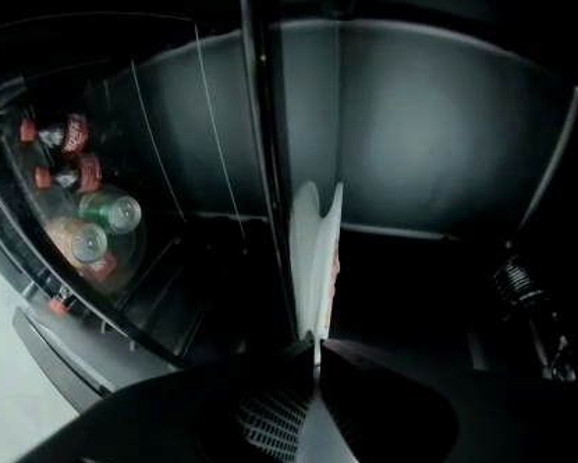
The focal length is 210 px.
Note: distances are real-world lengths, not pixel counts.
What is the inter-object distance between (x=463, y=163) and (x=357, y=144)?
0.474 feet

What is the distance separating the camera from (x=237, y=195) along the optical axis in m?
0.344

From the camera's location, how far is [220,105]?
0.258 m

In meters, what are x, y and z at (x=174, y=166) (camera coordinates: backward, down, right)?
(-0.342, -0.112, -0.198)

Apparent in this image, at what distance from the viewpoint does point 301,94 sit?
0.749 feet

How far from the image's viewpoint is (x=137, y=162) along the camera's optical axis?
0.359m

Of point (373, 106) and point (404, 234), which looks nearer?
point (373, 106)

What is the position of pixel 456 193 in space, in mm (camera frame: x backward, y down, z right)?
(-239, -58, 232)

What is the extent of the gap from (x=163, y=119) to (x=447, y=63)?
38.7 centimetres

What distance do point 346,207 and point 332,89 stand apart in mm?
163

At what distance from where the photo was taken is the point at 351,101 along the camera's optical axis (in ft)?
0.714

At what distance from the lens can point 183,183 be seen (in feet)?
1.181

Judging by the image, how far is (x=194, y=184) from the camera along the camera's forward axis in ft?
1.164

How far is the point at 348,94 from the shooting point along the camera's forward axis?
214mm

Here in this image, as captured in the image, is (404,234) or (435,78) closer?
(435,78)

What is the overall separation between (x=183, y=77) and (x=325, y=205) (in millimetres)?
275
